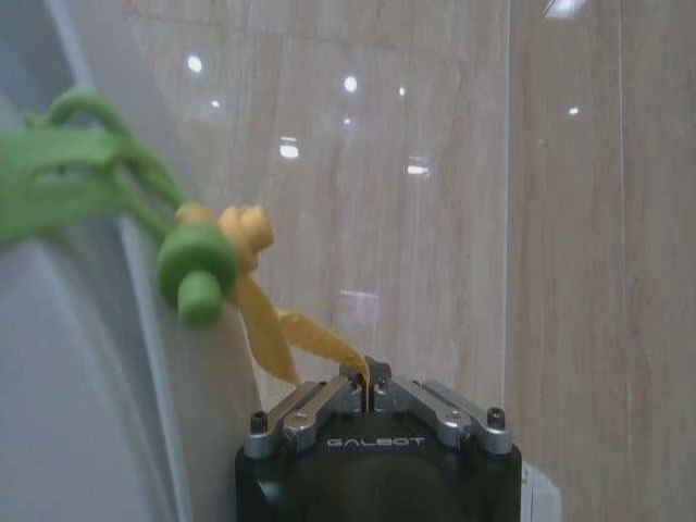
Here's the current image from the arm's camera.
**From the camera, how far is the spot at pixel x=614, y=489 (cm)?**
The camera is separated from the spot at pixel x=614, y=489 by 36.5 cm.

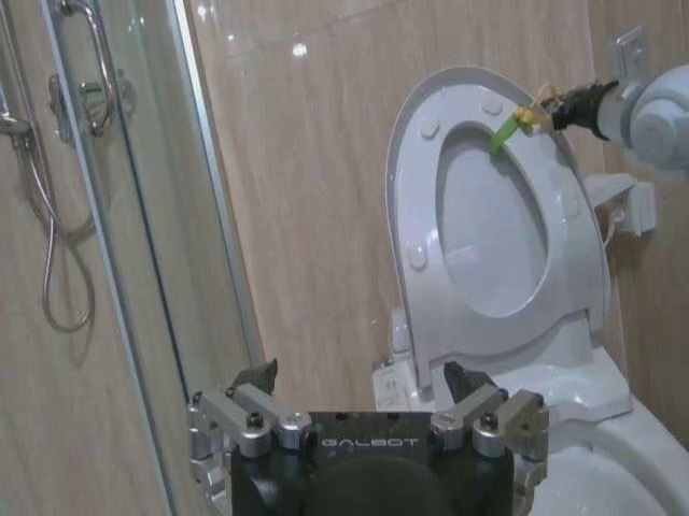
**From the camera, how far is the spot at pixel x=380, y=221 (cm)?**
The camera is separated from the spot at pixel x=380, y=221 by 99.6 cm.

